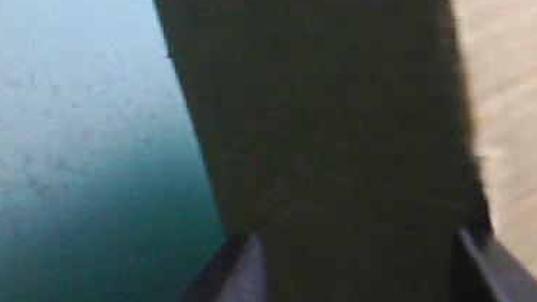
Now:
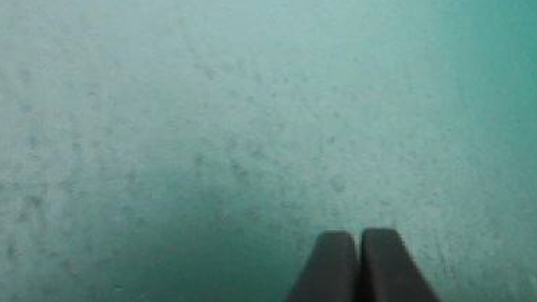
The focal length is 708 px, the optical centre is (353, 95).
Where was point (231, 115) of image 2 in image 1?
[29, 127]
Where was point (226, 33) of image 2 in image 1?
[16, 45]
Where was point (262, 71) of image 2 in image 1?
[62, 78]
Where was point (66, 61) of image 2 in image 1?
out of view
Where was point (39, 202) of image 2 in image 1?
out of view
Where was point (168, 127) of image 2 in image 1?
out of view
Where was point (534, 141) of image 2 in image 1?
hidden
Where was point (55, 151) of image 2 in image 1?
out of view
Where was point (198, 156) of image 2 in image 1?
out of view
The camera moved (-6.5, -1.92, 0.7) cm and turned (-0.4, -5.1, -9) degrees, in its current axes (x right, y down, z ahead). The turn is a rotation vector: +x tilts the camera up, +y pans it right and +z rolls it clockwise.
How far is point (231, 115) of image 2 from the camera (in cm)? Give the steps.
Same point in image 1: (29, 127)
Lens distortion: small
Without the rotation = (29, 127) rotated by (0.4, 5.1, 9) degrees = (102, 77)
Disparity in x = 102 - 231 = -129 px
Pixels from centre = 102 - 353 = -251 px
Depth = (focal length * move right - pixels from centre * move ahead) / disparity = (708 * (-6.5) - (-251) * 0.7) / (-129) = (-4602 - (-175.7)) / (-129) = -4426.3 / (-129) = 34.3 cm
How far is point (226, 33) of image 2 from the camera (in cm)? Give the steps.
Same point in image 1: (16, 45)
Lens distortion: small
Without the rotation = (16, 45) rotated by (0.4, 5.1, 9) degrees = (102, -3)
Disparity in x = 102 - 226 = -124 px
Pixels from centre = 102 - 353 = -251 px
Depth = (focal length * move right - pixels from centre * move ahead) / disparity = (708 * (-6.5) - (-251) * 0.7) / (-124) = (-4602 - (-175.7)) / (-124) = -4426.3 / (-124) = 35.7 cm
